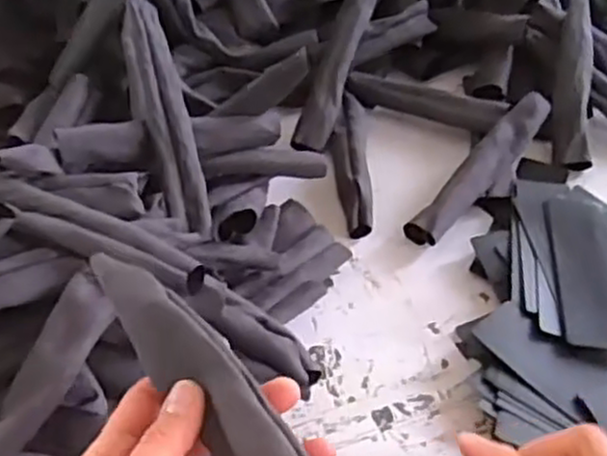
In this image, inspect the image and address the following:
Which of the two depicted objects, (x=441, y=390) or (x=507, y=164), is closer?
(x=441, y=390)

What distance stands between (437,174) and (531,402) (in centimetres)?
23.4

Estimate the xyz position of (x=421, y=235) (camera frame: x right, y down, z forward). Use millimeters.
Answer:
(97, 6, 609)

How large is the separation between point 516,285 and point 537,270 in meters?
0.022

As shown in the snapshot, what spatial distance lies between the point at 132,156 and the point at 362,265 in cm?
20.2

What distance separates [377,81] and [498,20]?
0.437 ft

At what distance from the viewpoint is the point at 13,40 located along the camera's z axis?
72.0cm

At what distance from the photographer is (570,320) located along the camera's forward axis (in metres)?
0.536

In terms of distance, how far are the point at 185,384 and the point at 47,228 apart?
0.174 metres

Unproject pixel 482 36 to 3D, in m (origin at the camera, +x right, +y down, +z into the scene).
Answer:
(0.180, -0.193, 0.742)

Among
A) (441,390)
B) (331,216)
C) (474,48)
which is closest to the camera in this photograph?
(441,390)

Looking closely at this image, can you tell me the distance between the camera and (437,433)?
1.631ft

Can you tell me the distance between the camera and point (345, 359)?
53.9cm

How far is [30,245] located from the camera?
0.472 meters

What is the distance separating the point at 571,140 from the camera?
68.9 cm

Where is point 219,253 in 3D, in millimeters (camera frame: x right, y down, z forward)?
(-60, 18, 530)

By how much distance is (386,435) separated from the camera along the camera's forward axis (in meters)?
0.494

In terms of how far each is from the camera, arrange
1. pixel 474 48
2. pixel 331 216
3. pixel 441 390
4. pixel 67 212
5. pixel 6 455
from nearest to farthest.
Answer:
pixel 6 455
pixel 67 212
pixel 441 390
pixel 331 216
pixel 474 48

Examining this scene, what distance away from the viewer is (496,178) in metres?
0.643

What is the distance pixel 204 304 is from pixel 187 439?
148mm

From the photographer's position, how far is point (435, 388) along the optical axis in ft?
1.704

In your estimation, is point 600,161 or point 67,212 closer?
point 67,212

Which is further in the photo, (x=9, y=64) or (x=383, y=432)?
(x=9, y=64)
